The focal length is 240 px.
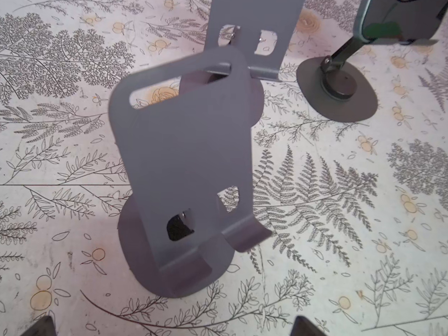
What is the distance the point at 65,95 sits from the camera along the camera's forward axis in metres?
0.193

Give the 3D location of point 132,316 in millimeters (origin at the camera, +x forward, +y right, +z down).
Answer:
(138, -58, 89)

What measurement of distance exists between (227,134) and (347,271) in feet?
0.506

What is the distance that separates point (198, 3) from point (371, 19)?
17.7 centimetres

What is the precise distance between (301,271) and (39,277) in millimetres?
183

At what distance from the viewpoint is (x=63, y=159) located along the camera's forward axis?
0.168 metres

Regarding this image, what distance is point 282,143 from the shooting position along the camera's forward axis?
23.6 centimetres

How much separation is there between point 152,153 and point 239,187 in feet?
0.165

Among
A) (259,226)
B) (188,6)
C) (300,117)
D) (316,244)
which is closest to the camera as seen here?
(259,226)

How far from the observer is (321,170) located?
0.766 feet

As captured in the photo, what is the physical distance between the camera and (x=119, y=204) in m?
0.166

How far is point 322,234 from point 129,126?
0.584 feet

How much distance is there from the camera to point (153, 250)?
0.101 meters

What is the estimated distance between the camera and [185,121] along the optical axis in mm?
92

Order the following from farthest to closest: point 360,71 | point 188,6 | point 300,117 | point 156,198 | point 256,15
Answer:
point 360,71 > point 188,6 > point 300,117 > point 256,15 > point 156,198

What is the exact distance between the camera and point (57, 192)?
15.6cm

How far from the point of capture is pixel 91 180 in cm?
16.7

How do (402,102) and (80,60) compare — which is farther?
(402,102)

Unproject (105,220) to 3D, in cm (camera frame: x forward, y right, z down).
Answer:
(15.8, -8.6, 3.6)

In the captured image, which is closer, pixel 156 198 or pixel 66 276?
pixel 156 198

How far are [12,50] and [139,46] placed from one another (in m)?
0.118

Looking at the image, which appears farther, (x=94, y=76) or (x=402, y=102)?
(x=402, y=102)

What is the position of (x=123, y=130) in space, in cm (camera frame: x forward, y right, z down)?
(7.8, -3.5, -1.2)
